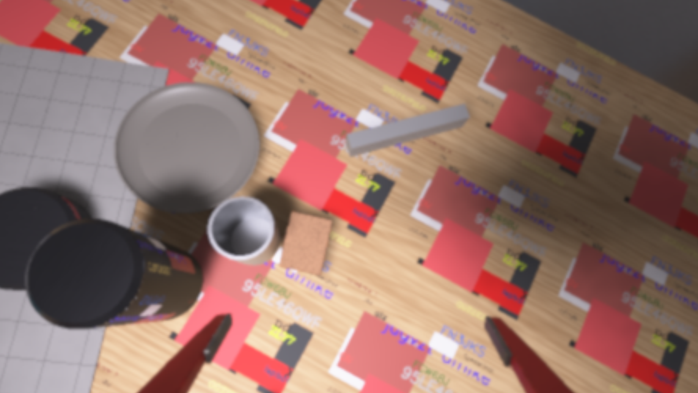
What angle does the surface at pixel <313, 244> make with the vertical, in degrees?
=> 90
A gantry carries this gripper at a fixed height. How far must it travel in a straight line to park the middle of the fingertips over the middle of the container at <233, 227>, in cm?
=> 10.0
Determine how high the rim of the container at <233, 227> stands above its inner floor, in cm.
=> 5.8
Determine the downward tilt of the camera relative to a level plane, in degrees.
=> 73
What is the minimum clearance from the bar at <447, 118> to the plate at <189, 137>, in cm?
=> 8.3
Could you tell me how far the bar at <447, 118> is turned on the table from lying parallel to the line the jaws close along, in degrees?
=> 18
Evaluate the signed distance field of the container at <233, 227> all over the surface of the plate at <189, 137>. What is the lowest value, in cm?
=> 1.8
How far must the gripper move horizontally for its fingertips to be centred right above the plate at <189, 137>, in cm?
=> 20.6
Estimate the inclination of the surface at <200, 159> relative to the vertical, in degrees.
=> 90
